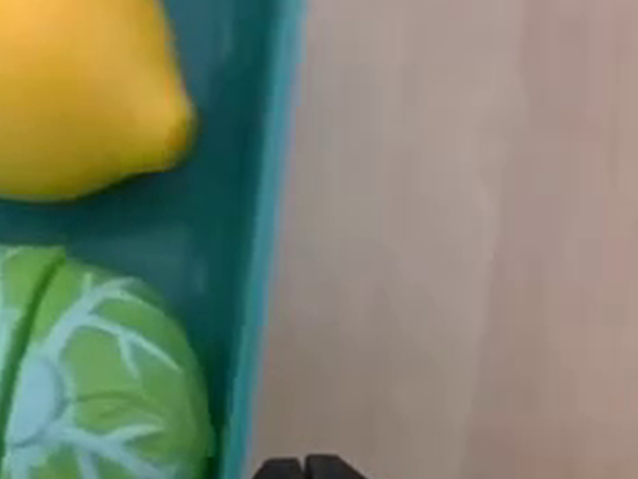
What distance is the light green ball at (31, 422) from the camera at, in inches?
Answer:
around 4.3 inches
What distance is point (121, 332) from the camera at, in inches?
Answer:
around 4.7 inches
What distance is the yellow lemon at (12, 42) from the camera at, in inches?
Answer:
around 4.7 inches
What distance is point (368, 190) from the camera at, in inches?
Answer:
around 6.4 inches
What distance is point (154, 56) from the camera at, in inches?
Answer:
around 5.1 inches
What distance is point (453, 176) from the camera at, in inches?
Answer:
around 6.4 inches
